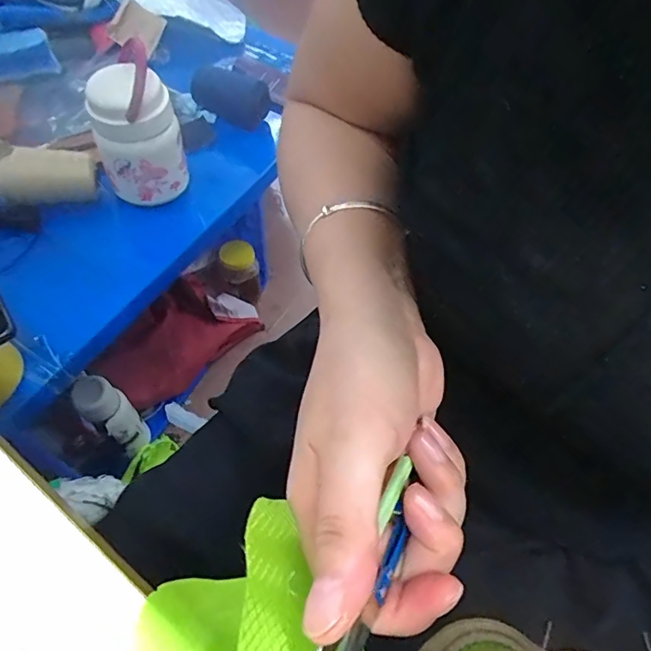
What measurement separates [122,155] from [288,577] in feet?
1.67

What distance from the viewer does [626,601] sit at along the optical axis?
320 millimetres

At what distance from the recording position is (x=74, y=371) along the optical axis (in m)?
0.50

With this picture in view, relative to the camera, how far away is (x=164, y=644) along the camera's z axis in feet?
0.61

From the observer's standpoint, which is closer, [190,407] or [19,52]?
[19,52]

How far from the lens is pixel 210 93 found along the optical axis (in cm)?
74.3

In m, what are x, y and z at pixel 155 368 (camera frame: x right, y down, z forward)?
(-0.316, 0.079, 0.906)

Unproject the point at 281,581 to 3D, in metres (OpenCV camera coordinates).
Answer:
(-0.016, 0.095, 0.180)

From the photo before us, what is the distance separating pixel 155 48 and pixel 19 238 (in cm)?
37.9

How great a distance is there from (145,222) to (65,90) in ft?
1.03

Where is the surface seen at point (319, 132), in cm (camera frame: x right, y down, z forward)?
(-0.4, -12.2, 30.9)

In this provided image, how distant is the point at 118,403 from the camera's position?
78.9cm

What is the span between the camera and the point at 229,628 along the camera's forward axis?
0.20 meters

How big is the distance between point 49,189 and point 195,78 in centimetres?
31.3

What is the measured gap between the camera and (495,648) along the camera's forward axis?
0.617 ft

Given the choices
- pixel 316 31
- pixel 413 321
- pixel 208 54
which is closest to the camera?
pixel 413 321

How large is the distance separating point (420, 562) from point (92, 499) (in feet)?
1.04

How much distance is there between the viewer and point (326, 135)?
0.31 m

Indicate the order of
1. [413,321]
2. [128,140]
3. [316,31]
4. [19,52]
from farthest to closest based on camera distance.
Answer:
[19,52], [128,140], [316,31], [413,321]

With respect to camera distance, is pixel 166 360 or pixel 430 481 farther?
pixel 166 360

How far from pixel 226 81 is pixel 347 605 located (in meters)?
0.79

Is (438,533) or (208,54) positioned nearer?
(438,533)

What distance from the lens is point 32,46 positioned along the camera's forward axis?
70.0 cm
